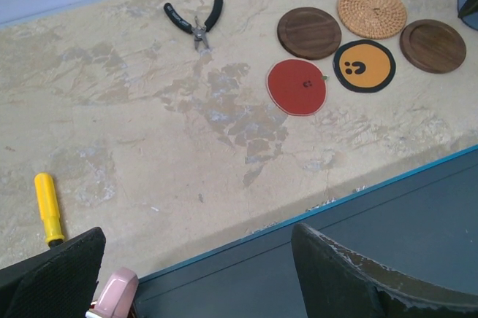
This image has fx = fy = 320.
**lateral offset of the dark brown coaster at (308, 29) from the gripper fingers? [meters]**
right by 0.137 m

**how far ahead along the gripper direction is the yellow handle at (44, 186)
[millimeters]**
146 mm

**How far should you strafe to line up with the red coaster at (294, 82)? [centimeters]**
right by 11.2 cm

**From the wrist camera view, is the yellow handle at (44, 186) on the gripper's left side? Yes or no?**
yes

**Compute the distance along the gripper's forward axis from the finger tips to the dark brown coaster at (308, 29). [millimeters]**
369 mm

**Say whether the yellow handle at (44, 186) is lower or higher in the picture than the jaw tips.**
higher

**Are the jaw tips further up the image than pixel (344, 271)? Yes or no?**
yes

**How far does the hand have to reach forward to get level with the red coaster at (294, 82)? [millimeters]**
293 mm

